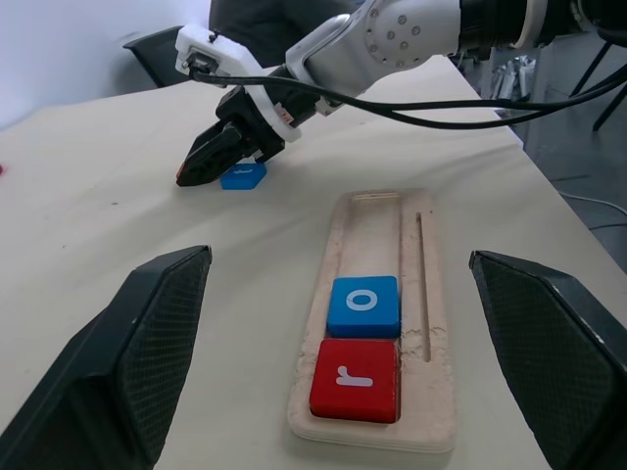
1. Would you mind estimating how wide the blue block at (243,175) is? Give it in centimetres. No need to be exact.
3 cm
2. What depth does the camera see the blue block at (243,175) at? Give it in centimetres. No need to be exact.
31 cm
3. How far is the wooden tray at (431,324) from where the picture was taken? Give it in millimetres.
158 mm
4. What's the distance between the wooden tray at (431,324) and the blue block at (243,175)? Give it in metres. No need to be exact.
0.20 m
